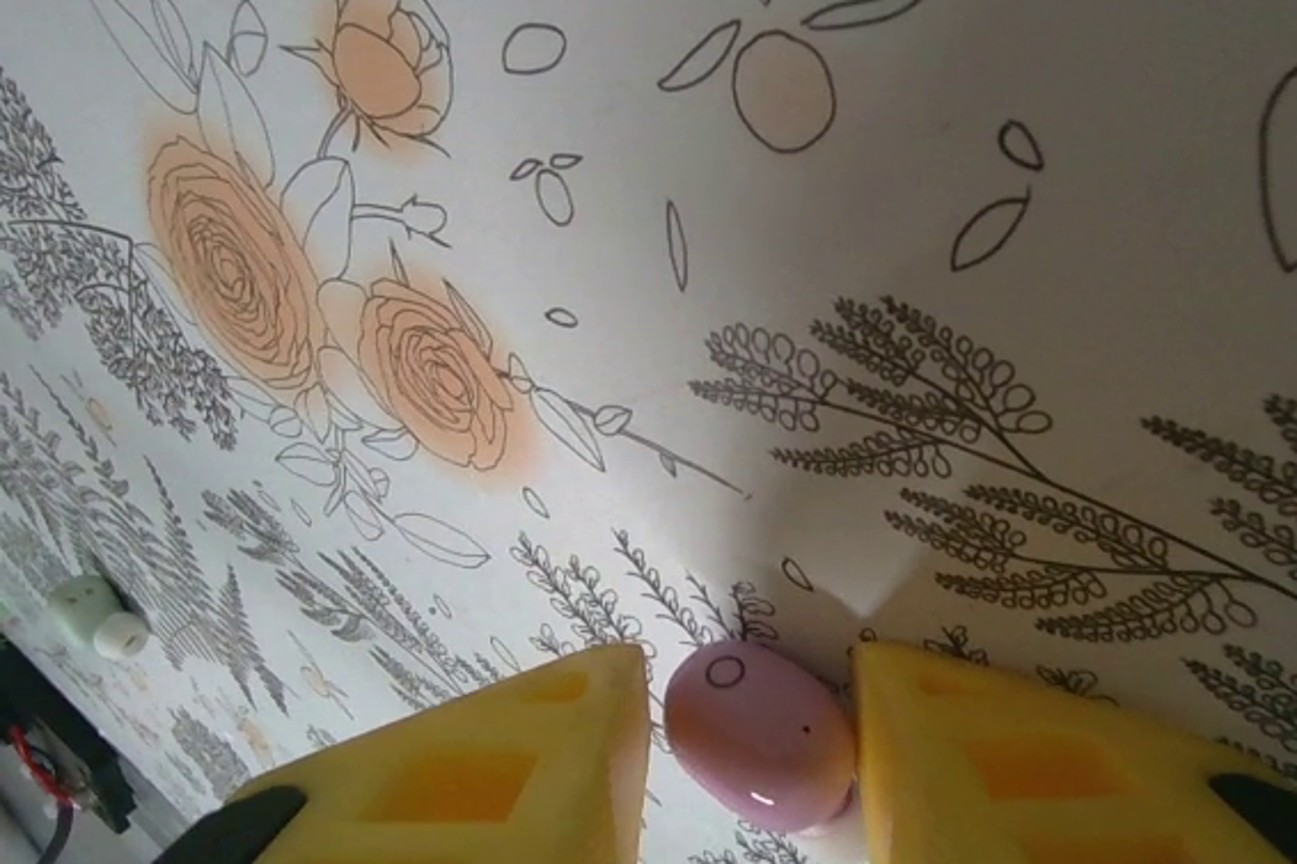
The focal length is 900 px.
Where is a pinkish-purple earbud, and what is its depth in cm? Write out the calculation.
Position in the image: (757, 732)
Edge pixels: (679, 668), (851, 805)
Apparent span = √((851 − 679)² + (805 − 668)²) = 220 px
Real span ≈ 2.3 cm
Depth = focal length × real span / apparent span = 900 × 2.3 / 220 = 9.4 cm
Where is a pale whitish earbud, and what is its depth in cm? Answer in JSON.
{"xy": [97, 619], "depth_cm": 24.0}
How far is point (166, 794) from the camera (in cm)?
34.6
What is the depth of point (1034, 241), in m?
0.063
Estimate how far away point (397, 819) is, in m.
0.064
